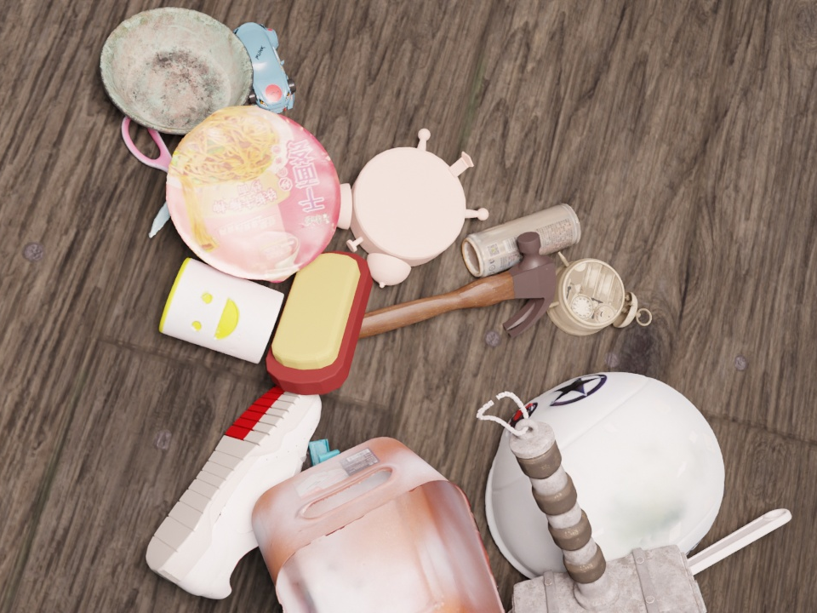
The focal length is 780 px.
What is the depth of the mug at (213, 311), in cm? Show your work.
Endpoints: (169, 293), (273, 332)
Real span ≈ 11.6 cm
Span in pixels = √((273 − 169)² + (332 − 293)²) = 111 px
Depth = focal length × real span / span in pixels = 780 × 11.6 / 111 = 81.5 cm
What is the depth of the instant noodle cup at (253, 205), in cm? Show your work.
Endpoints: (252, 105), (252, 280)
Real span ≈ 18.7 cm
Span in pixels = 280 − 105 = 175 px
Depth = focal length × real span / span in pixels = 780 × 18.7 / 175 = 83.3 cm
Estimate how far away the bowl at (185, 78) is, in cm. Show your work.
Endpoints: (99, 69), (252, 69)
Real span ≈ 16.7 cm
Span in pixels = 252 − 99 = 153 px
Depth = focal length × real span / span in pixels = 780 × 16.7 / 153 = 85.1 cm
